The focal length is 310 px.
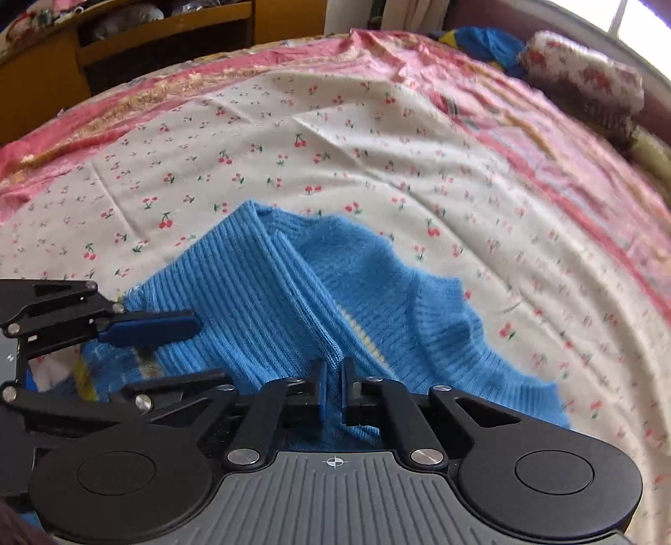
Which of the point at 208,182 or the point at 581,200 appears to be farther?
the point at 581,200

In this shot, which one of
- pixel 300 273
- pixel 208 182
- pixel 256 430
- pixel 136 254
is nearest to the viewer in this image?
pixel 256 430

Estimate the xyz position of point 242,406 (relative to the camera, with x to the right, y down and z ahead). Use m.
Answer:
(-0.027, 0.033, 0.081)

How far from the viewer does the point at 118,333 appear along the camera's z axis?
12.8 cm

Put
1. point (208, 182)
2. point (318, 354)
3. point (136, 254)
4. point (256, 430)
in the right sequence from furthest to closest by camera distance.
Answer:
point (208, 182) > point (136, 254) > point (318, 354) > point (256, 430)

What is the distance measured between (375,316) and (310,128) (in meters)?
0.22

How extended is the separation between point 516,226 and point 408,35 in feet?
2.95

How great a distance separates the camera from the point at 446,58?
2.172ft

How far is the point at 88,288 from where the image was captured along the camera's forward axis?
0.13m

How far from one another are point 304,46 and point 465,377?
776mm

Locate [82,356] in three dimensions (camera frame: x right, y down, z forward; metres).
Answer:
(-0.164, 0.044, 0.149)

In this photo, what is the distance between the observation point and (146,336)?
0.14 m

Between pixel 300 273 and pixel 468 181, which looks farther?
pixel 468 181

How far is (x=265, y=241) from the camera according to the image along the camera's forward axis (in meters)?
0.19

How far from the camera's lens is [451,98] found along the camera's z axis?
0.41m

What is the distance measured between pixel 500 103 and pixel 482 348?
0.58 m

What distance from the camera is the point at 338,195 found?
0.26 metres

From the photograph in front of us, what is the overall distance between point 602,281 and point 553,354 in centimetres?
13.8

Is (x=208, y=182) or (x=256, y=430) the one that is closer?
(x=256, y=430)

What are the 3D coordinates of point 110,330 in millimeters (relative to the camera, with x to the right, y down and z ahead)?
(-112, 21, 124)

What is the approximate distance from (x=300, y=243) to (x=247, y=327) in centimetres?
7.3

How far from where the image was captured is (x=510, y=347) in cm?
20.7

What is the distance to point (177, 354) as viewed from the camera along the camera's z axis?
0.504 ft
